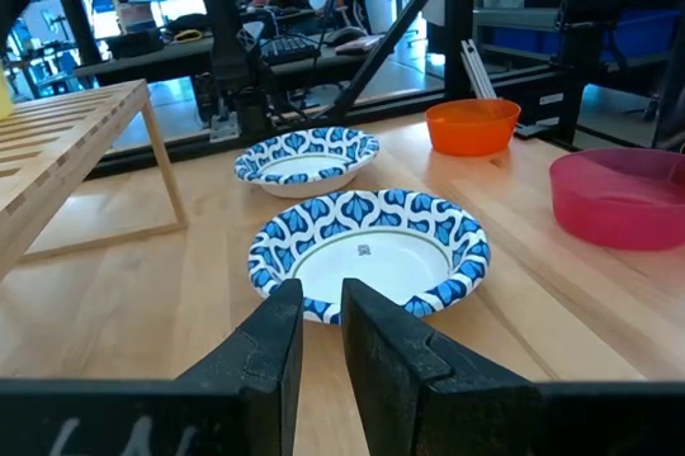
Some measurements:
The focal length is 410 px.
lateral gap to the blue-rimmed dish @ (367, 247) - 6.2 cm right
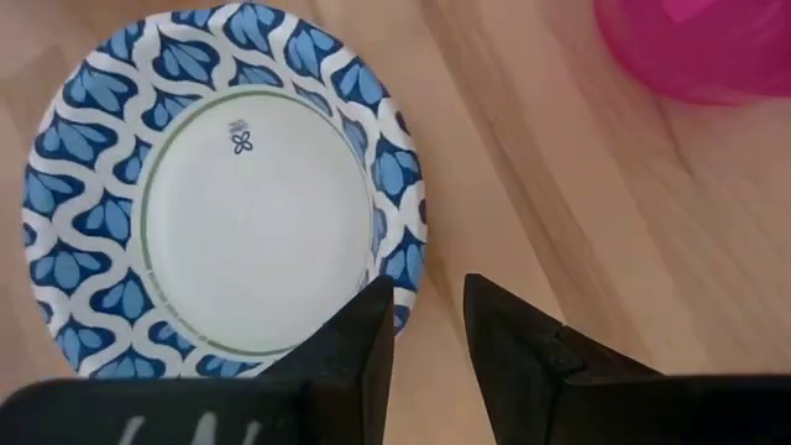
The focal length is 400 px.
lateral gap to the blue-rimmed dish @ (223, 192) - 10.0 cm left
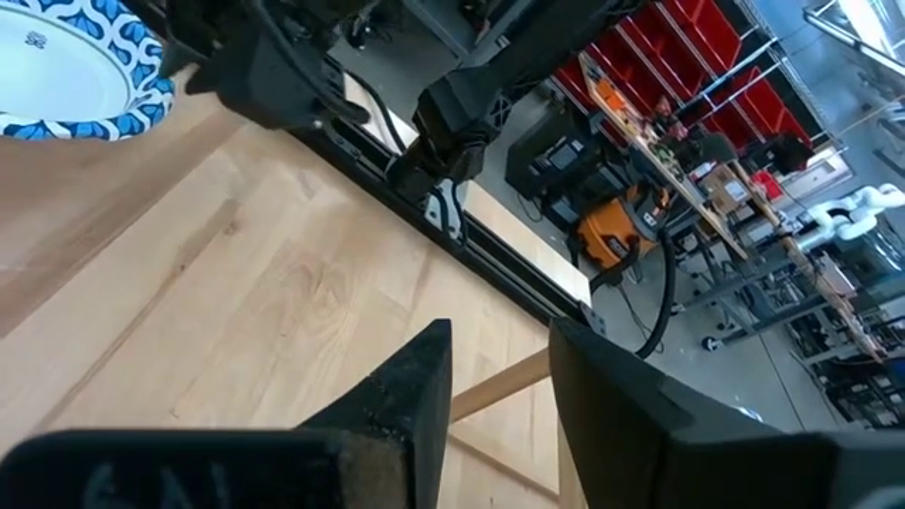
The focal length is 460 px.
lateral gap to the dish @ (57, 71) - 31.2 cm left
